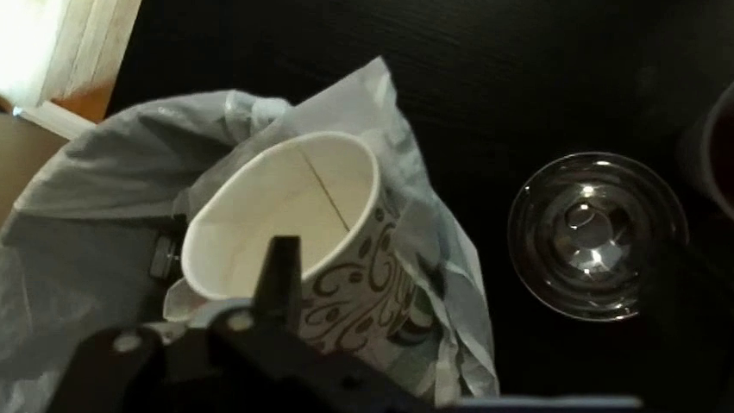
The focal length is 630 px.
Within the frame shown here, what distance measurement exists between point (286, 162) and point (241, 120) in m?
0.032

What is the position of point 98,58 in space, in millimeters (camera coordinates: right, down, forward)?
(-623, -345, 1445)

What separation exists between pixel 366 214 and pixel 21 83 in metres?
1.545

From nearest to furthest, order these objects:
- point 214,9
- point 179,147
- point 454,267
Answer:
point 454,267 → point 179,147 → point 214,9

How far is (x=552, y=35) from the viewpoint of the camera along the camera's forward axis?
0.510 m

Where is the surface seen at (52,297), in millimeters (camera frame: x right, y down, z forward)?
(-190, 55, 377)

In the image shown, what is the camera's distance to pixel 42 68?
1.479 metres

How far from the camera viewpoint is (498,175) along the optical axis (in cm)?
52.8

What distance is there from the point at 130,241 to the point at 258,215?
0.551 feet

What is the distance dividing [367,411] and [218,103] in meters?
0.230

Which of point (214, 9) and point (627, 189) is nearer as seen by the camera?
point (627, 189)

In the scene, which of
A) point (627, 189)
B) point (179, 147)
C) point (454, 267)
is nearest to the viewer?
point (454, 267)

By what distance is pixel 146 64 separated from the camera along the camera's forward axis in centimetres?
61.0

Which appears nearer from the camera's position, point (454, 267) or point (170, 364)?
point (170, 364)

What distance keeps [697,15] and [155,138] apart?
40.6cm

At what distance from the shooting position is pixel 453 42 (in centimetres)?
53.2

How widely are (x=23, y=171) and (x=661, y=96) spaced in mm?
960

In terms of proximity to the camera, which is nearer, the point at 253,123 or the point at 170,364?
the point at 170,364

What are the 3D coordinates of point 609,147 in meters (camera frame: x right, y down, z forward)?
(0.191, -0.047, 0.505)

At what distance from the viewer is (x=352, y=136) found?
0.838 feet

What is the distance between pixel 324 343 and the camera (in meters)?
0.250

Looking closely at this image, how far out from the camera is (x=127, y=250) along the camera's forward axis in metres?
0.412

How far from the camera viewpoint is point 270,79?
577 mm
